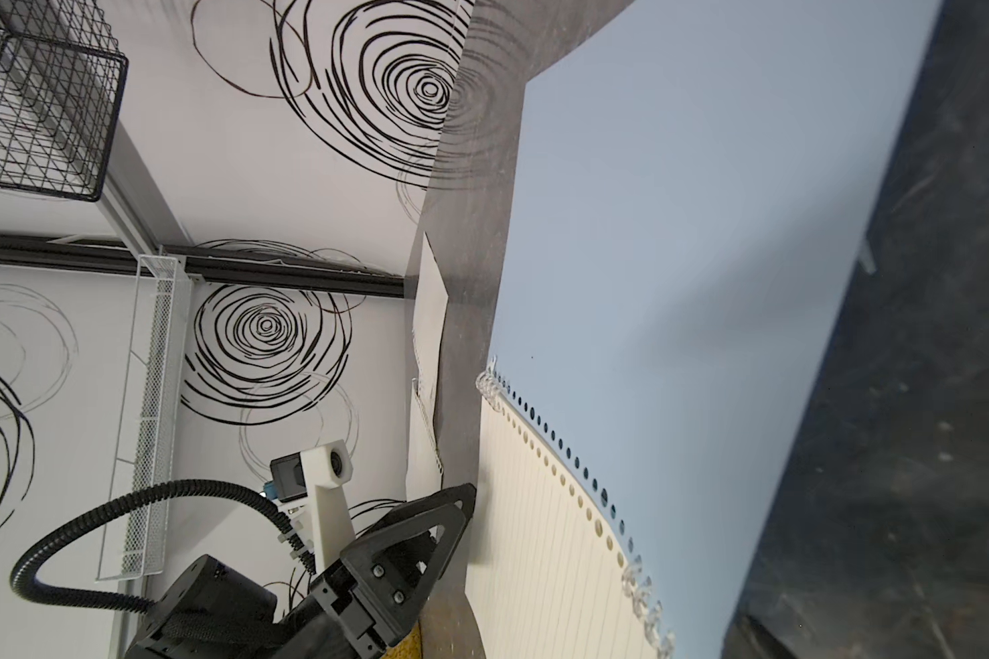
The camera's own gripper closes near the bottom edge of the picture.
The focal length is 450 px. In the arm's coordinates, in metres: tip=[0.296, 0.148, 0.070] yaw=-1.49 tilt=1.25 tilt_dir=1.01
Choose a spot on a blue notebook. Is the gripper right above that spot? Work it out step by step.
Blue notebook: pixel (710, 128)
Going straight down, the gripper lands at: (760, 601)
Error right in the image ≈ -0.001 m
Error up in the image ≈ 0.126 m
Image right, in the arm's axes = (cos(yaw), sin(yaw)) = (cos(-1.49), sin(-1.49)) = (0.081, -0.997)
Image up, in the arm's axes = (-sin(yaw), cos(yaw)) = (0.997, 0.081)
Move = error right × image right + error up × image up = -0.001 × (0.081, -0.997) + 0.126 × (0.997, 0.081) = (0.126, 0.011) m
New position = tip + move = (0.296, 0.148) + (0.126, 0.011) = (0.422, 0.159) m
Length of the move = √(0.126² + 0.011²) = 0.126 m
Lined up (within 0.02 m)? 0.126 ≥ 0.02, so no
